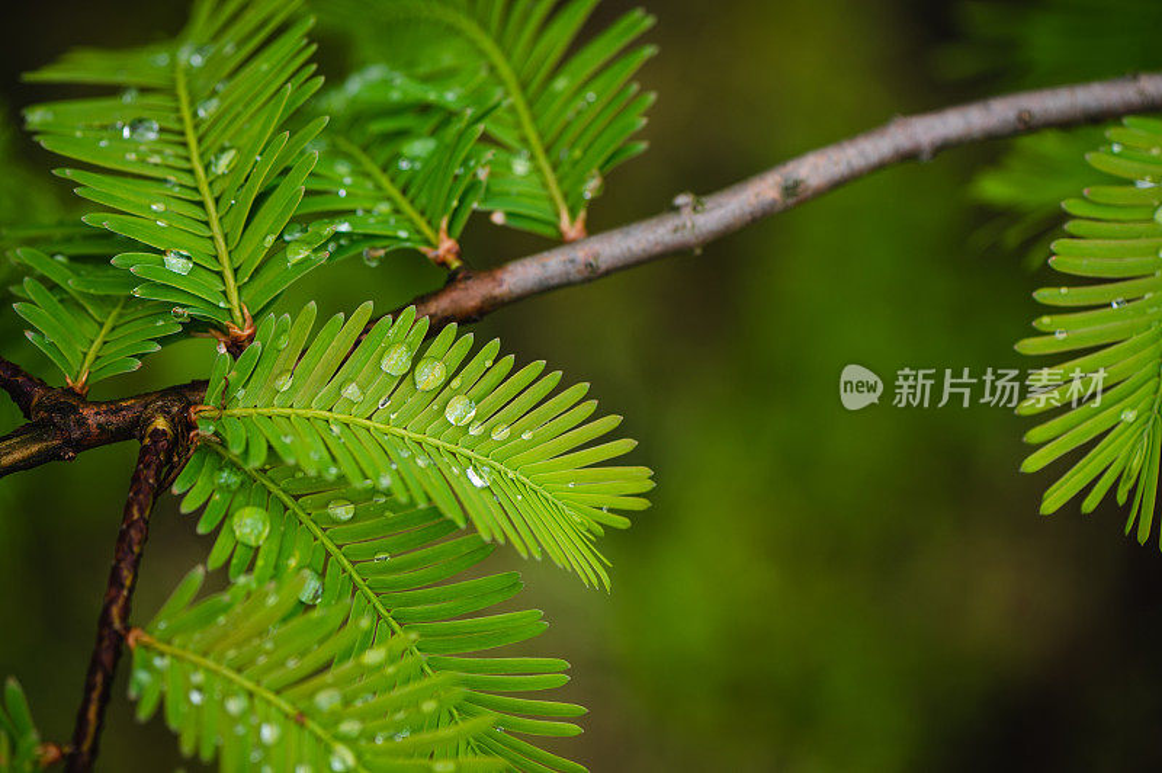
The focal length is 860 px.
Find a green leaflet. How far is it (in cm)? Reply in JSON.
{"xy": [432, 430], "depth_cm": 11.8}
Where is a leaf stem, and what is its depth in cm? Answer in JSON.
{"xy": [206, 196], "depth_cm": 12.7}
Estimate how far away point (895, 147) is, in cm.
16.5
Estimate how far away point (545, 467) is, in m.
0.121
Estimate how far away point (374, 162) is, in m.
0.149
